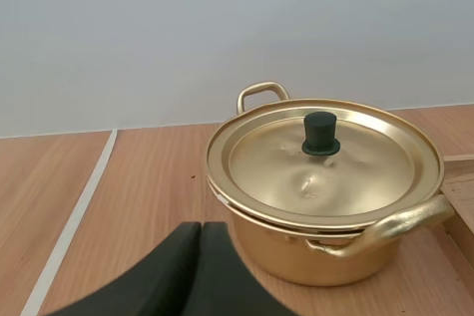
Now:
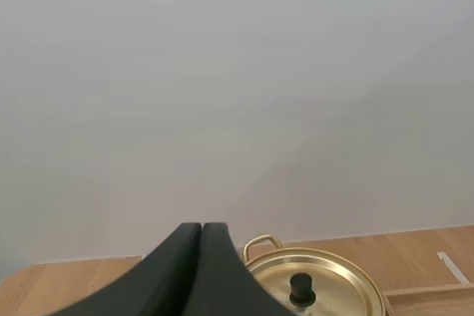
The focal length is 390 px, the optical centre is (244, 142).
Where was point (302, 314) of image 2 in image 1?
[321, 165]
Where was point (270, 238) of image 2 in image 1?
[274, 87]
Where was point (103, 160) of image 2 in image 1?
out of view
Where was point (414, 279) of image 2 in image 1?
[459, 152]
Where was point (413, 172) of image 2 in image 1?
[463, 22]
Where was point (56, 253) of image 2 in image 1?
[2, 127]
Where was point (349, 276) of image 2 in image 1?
[384, 128]
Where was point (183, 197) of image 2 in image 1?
[159, 50]
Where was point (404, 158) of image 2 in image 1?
out of view
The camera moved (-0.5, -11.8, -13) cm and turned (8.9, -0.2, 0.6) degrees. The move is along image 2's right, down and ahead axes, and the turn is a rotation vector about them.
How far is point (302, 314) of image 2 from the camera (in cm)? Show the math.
Match in image 1: (321, 165)
Lens distortion: small
With the camera's turn undone = (321, 165) rotated by (-8.9, 0.2, -0.6) degrees = (325, 226)
Shift in y = 226 - 314 = -88 px
Pixels from centre = 226 - 142 = 84 px
Depth = (focal length * move down - pixels from centre * move ahead) / shift = (390 * (-11.8) - 84 * (-13)) / (-88) = (-4602 - (-1092)) / (-88) = -3510 / (-88) = 39.9 cm
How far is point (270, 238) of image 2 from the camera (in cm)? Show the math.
Match in image 1: (274, 87)
Lens distortion: small
With the camera's turn undone = (274, 87) rotated by (-8.9, 0.2, -0.6) degrees = (275, 148)
Shift in y = 148 - 238 = -90 px
Pixels from centre = 148 - 142 = 6 px
Depth = (focal length * move down - pixels from centre * move ahead) / shift = (390 * (-11.8) - 6 * (-13)) / (-90) = (-4602 - (-78)) / (-90) = -4524 / (-90) = 50.3 cm
